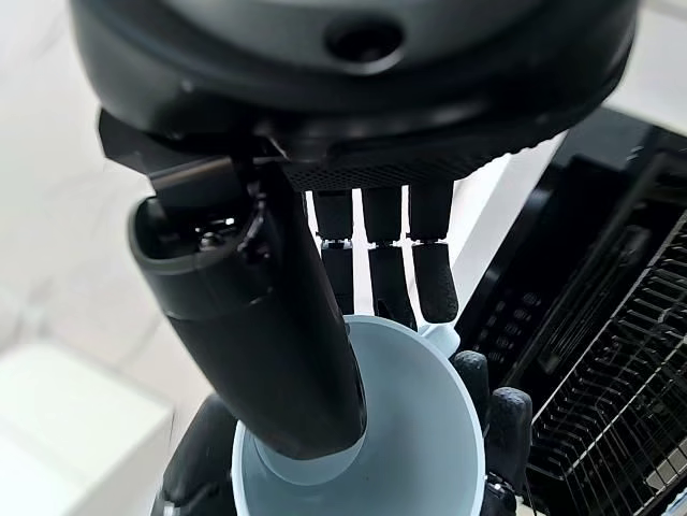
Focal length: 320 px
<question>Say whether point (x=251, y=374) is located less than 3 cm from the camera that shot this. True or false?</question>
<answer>False.</answer>
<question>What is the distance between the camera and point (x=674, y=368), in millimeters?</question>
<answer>450 mm.</answer>
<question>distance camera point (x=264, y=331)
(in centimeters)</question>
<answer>7.7 cm.</answer>
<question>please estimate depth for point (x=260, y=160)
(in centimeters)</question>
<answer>6.4 cm.</answer>
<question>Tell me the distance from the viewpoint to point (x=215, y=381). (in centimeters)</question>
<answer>8.2 cm.</answer>
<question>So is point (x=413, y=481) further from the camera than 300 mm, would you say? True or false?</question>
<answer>False.</answer>
